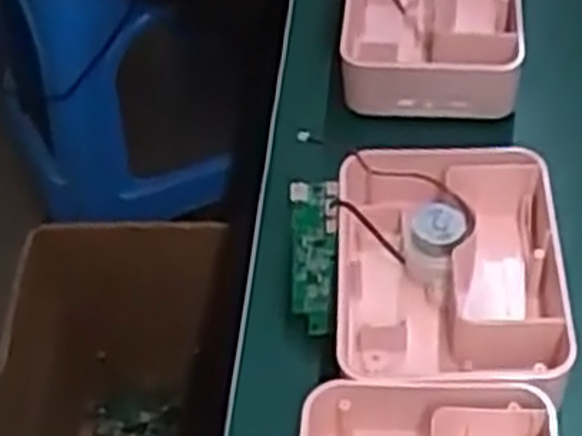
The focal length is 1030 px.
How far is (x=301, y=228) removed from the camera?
1.568 ft

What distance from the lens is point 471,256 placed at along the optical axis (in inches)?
18.30

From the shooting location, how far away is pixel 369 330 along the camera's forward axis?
45.6 centimetres

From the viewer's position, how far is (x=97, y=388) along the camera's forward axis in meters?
1.213

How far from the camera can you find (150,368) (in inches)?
47.38

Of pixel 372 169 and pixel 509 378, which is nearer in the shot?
pixel 509 378

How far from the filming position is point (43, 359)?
1206 millimetres

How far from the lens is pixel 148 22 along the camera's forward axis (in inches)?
44.30

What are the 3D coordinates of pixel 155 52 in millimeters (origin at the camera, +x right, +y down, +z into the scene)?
(-147, -183, 1152)

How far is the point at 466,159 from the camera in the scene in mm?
476

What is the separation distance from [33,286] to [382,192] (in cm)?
77.1

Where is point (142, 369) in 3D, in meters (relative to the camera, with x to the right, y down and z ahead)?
(-0.164, 0.170, 1.204)

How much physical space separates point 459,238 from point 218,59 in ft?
2.340

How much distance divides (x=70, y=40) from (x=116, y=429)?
44.5cm

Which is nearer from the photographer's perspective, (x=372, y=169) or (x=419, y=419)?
(x=419, y=419)

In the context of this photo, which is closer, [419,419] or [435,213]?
[419,419]

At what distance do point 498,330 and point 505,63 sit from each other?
0.518ft

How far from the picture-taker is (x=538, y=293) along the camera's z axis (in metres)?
0.483

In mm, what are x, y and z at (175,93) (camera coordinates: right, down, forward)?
(-129, -143, 1195)

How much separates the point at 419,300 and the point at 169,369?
2.483 ft

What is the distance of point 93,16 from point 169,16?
0.095m
